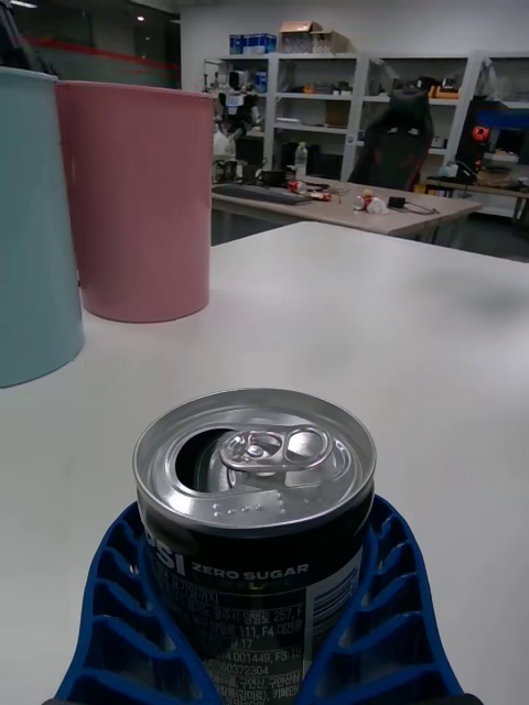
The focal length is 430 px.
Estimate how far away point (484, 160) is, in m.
3.379
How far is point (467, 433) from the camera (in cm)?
33.7
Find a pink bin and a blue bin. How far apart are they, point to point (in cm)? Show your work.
Pink bin: pixel (140, 182), depth ≈ 39.9 cm
Blue bin: pixel (41, 322), depth ≈ 35.1 cm
Offset in the image plane ≈ 14.9 cm
Depth offset = 39.9 − 35.1 = 4.8 cm
Distance = √(offset in the image plane² + depth offset²) = √(14.9² + 4.8²) = 15.7 cm
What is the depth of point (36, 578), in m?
0.209
